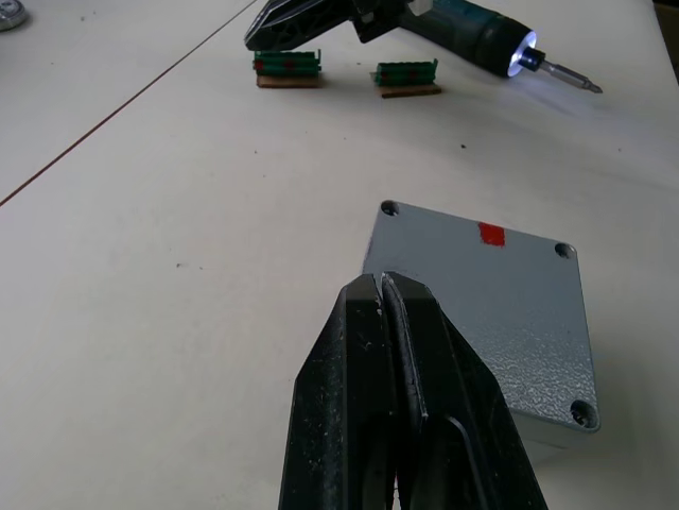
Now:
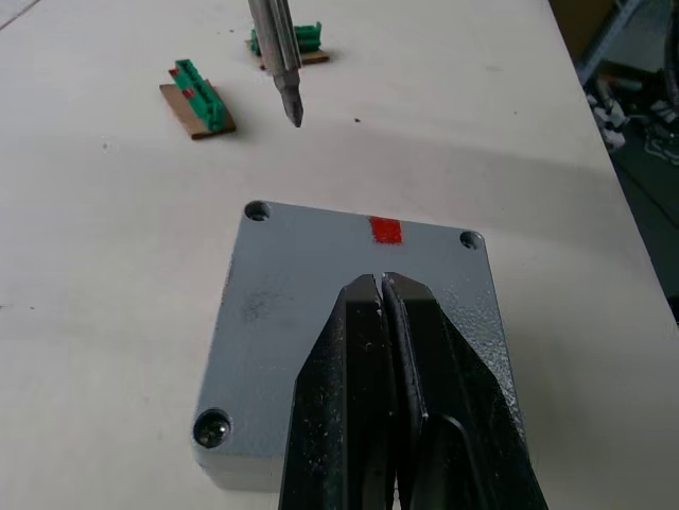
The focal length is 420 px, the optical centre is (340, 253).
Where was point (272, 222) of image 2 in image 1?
[401, 218]
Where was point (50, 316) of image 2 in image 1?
[212, 275]
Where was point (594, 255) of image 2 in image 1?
out of view
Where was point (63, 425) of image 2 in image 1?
[219, 356]
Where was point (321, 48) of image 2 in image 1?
[435, 82]
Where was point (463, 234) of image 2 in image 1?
[557, 245]
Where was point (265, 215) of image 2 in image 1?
[395, 211]
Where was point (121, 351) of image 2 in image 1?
[262, 309]
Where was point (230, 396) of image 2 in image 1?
hidden
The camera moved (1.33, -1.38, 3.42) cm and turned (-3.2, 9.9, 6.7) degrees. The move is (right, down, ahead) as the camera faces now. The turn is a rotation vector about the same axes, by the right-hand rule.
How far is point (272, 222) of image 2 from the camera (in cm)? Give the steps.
In image 1: (401, 218)
Lens distortion: small
With the camera's turn undone = (401, 218) rotated by (3.2, -9.9, -6.7) degrees = (322, 192)
Shift in x = 322 - 272 = 50 px
Pixels from centre = 322 - 340 = -18 px
Depth = (focal length * move right - pixels from centre * move ahead) / shift = (420 * 1.33 - (-18) * 3.42) / 50 = (558.6 - (-61.56)) / 50 = 620.16 / 50 = 12.4 cm
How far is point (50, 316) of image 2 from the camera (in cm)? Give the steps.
In image 1: (212, 275)
Lens distortion: small
With the camera's turn undone = (212, 275) rotated by (3.2, -9.9, -6.7) degrees = (130, 272)
Shift in x = 130 - 50 = 80 px
Pixels from centre = 130 - 340 = -210 px
Depth = (focal length * move right - pixels from centre * move ahead) / shift = (420 * 1.33 - (-210) * 3.42) / 80 = (558.6 - (-718.2)) / 80 = 1276.8 / 80 = 16.0 cm
